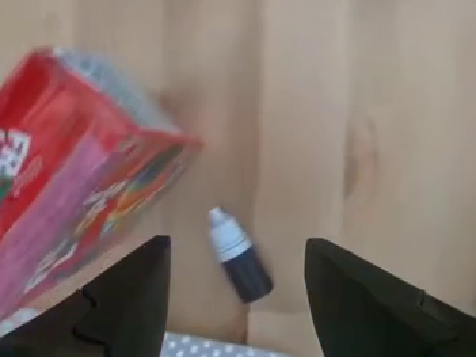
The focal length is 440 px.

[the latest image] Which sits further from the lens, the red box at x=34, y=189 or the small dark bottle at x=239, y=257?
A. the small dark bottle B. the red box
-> A
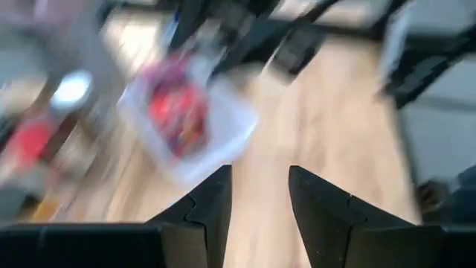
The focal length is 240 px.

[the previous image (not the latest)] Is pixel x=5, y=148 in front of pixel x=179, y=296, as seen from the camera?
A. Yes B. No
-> A
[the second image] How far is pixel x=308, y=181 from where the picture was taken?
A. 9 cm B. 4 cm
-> A
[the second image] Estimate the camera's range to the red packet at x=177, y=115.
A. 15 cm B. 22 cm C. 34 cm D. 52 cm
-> C
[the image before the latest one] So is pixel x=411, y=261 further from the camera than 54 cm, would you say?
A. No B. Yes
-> A
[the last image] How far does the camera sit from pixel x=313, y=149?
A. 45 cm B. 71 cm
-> A
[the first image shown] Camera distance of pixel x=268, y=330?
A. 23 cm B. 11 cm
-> A
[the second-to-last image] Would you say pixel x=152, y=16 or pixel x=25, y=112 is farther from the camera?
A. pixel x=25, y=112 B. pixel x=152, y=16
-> B
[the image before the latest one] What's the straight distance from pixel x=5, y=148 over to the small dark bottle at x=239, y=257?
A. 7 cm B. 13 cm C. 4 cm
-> B
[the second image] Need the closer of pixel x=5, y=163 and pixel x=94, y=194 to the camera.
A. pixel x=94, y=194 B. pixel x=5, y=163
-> B
